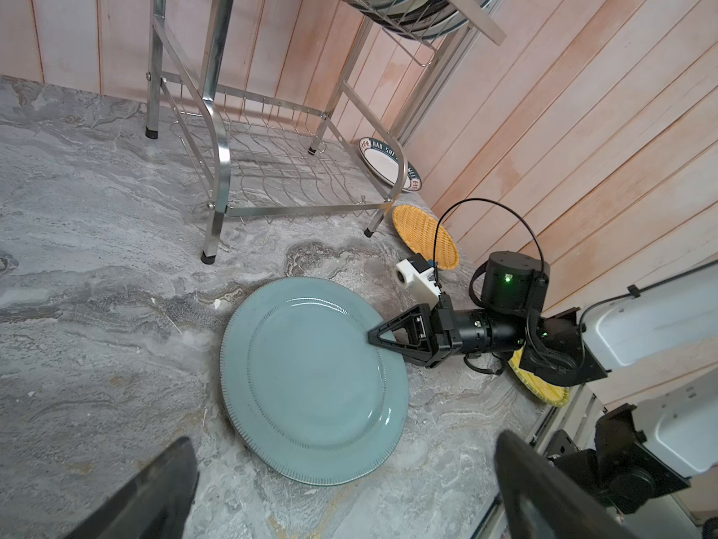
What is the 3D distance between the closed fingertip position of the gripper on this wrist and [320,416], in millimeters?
246

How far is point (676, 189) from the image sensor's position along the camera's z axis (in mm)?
573

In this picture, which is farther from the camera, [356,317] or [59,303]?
[356,317]

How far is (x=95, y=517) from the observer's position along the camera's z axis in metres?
0.06

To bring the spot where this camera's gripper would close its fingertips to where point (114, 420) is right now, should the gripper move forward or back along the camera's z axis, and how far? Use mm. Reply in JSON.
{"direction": "forward", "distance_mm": 137}

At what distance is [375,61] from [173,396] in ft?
2.40

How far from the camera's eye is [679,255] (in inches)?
22.84

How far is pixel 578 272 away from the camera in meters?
0.68

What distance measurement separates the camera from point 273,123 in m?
0.64

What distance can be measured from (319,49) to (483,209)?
20.47 inches

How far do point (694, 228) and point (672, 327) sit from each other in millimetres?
407

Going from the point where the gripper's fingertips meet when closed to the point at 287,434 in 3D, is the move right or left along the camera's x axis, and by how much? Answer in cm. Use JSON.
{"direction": "left", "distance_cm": 6.6}

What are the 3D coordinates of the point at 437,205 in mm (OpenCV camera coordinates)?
(224, -172, 888)

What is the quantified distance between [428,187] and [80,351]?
2.754ft

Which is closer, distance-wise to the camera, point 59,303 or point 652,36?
point 59,303

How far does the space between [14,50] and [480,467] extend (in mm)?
778

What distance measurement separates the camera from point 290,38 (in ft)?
1.84

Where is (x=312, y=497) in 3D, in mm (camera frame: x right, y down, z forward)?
(-43, 197, 272)

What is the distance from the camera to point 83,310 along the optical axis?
0.864 ft

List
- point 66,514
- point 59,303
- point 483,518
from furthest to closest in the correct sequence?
point 483,518 > point 59,303 > point 66,514

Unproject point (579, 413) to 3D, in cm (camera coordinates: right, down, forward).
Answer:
(42.4, 26.0, 59.6)

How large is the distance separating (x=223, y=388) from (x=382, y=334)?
0.662ft

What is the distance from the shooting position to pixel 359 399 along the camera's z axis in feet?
1.16

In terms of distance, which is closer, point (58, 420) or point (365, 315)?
point (58, 420)

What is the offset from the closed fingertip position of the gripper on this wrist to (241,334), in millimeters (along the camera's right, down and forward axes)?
(-122, 14, 223)

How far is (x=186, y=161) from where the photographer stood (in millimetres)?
443

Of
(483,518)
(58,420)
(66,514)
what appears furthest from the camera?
(483,518)
